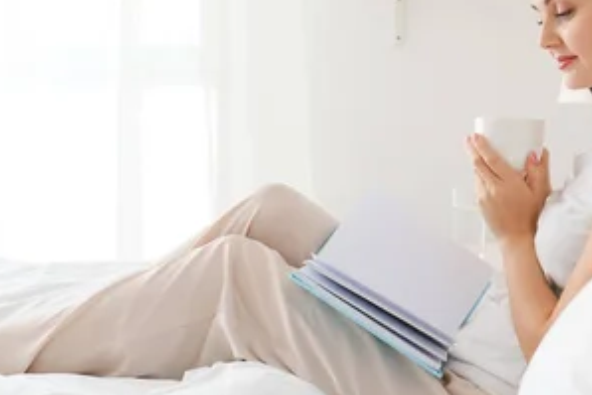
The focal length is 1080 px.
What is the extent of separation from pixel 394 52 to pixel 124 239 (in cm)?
83

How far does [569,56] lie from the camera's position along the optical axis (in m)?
1.43

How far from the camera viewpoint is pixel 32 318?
1.38m

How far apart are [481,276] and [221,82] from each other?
140 cm

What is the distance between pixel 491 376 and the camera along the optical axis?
1295mm

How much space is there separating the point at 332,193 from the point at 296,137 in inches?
6.8

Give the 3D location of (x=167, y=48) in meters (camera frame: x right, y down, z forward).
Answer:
(-0.33, -0.39, 2.79)

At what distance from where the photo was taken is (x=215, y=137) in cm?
274

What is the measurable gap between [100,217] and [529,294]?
5.68 ft

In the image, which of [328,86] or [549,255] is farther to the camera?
[328,86]

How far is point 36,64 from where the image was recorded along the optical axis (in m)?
2.85

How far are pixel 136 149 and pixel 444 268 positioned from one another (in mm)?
1492

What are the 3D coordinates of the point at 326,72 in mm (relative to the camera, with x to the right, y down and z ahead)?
(79, -323, 2771)

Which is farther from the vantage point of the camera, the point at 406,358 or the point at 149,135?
the point at 149,135

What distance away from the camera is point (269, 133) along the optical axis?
8.99ft

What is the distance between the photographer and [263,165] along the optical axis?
2752mm

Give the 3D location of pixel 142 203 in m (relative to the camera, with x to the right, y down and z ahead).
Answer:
(-0.39, 0.01, 2.78)

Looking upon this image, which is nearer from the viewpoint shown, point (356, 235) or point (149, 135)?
point (356, 235)

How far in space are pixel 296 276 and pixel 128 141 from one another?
1.53 meters

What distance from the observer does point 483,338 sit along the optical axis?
133 centimetres

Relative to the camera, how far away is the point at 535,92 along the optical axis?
2624mm
